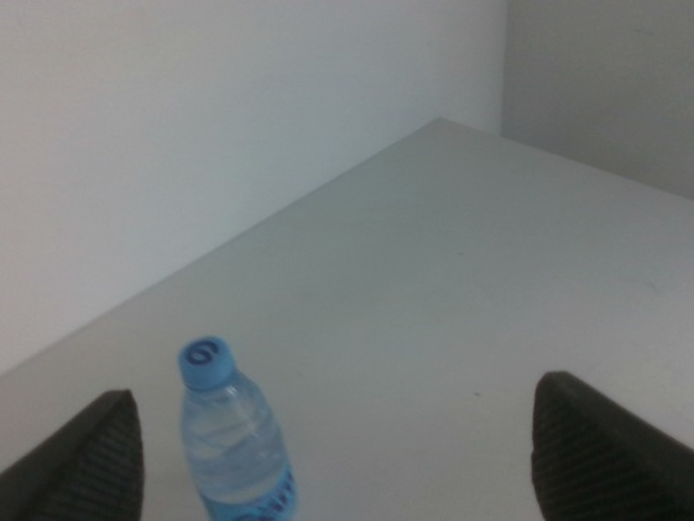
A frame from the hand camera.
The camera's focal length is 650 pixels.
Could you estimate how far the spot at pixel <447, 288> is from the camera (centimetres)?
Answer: Depth: 64.8 cm.
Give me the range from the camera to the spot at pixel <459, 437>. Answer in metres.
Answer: It's 0.512 m away.
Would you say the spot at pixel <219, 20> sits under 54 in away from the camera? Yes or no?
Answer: Yes.
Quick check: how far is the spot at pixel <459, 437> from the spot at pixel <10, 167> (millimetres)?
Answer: My estimate is 420 mm.
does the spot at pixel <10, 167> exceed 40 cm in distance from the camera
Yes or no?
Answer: Yes.
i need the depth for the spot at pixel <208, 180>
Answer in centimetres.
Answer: Its depth is about 67.9 cm.
